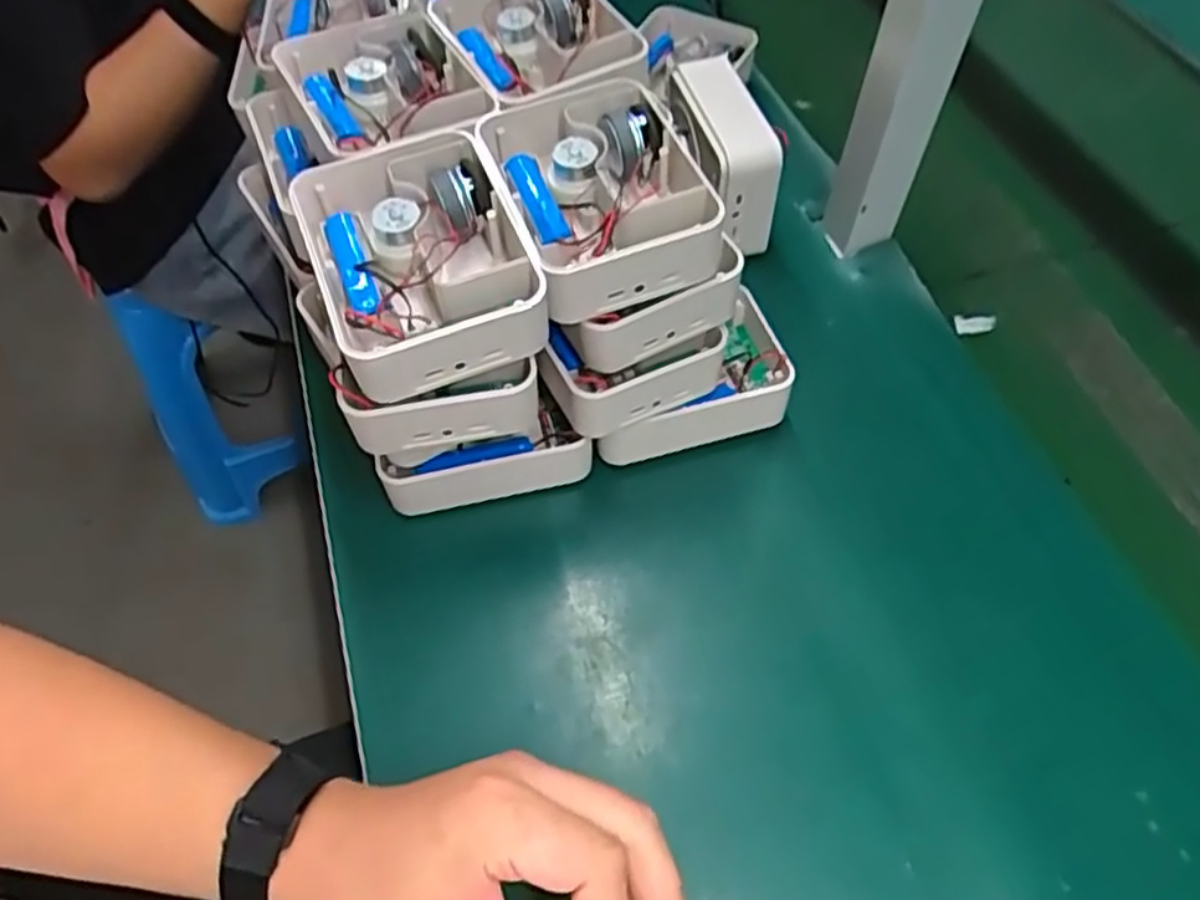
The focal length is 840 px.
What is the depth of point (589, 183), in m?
0.429
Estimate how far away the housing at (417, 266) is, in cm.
42.2
